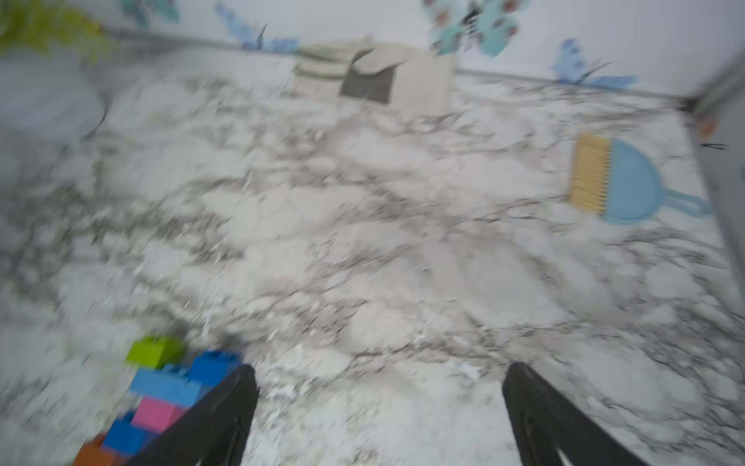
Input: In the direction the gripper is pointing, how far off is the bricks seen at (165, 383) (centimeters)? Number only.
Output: 8.7
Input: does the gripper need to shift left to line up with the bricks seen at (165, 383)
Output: Yes
